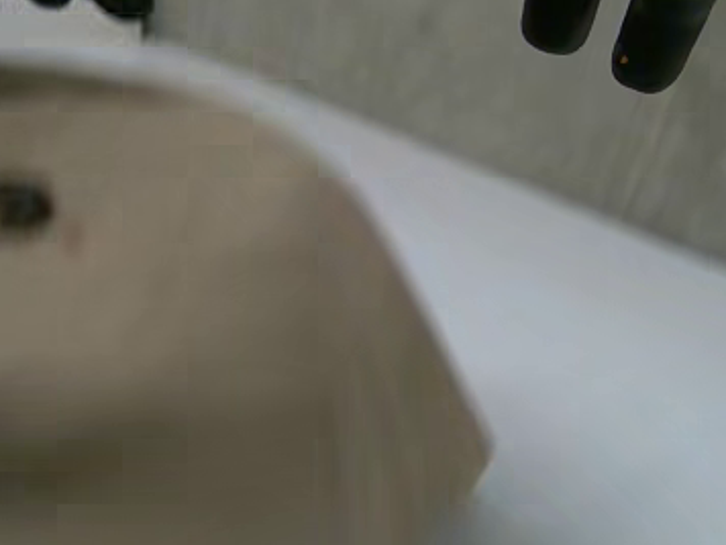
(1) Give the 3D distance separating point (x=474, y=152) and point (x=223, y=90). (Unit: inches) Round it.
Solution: Approximately 10 inches.
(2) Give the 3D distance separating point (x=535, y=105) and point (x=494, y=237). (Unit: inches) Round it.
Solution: Approximately 6 inches.
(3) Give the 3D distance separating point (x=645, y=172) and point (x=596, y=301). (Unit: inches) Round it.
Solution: Approximately 6 inches.
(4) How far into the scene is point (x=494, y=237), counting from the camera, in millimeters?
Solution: Approximately 562 millimeters.
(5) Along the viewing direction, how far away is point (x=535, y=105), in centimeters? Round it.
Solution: Approximately 65 centimeters.
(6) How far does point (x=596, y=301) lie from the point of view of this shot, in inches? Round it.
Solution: Approximately 20 inches.
